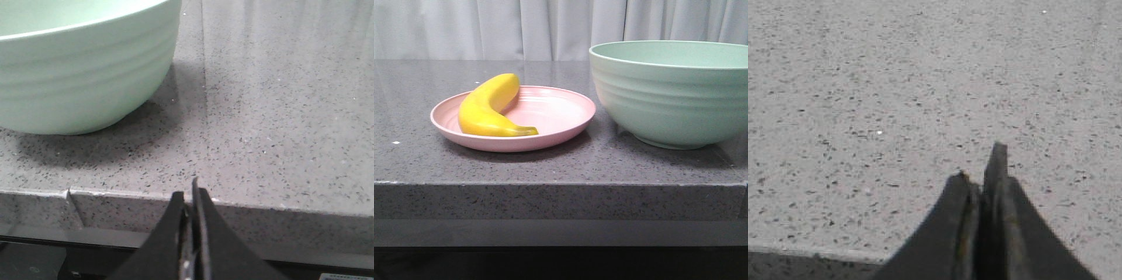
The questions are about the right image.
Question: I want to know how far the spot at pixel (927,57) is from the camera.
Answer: 30.4 cm

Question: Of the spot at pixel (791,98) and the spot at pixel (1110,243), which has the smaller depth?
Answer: the spot at pixel (1110,243)

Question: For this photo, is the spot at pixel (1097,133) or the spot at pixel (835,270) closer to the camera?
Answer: the spot at pixel (835,270)

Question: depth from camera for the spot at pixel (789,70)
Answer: 28.0 cm

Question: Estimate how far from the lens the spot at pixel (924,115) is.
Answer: 25.4 cm

